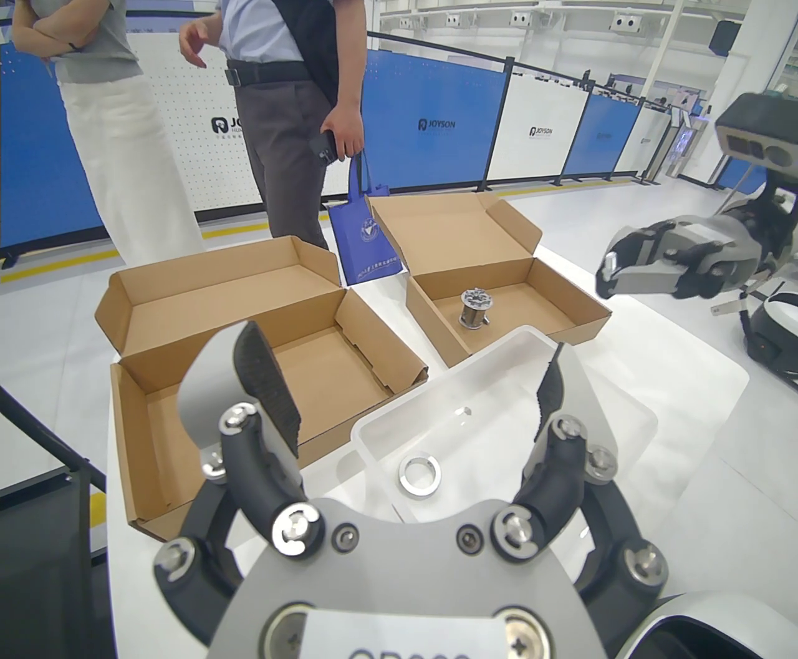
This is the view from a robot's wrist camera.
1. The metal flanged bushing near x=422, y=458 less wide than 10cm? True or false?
true
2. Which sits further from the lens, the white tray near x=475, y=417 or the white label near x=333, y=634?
That would be the white tray.
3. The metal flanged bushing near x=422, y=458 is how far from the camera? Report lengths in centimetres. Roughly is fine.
About 37cm.
